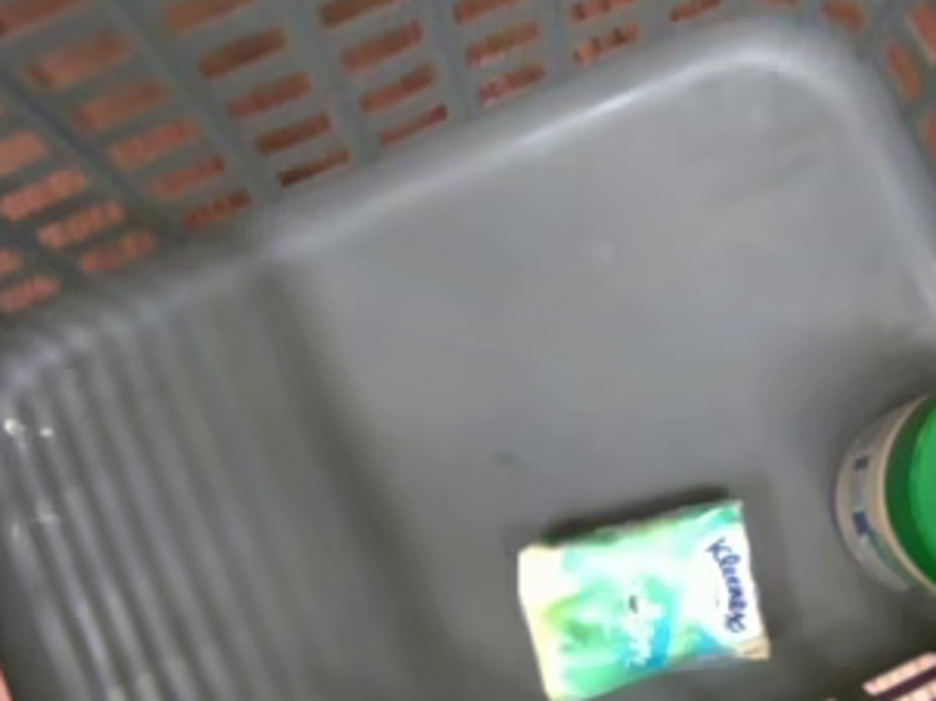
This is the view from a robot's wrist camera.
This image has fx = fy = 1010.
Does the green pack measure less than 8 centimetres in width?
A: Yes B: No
A
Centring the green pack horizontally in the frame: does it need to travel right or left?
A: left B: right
A
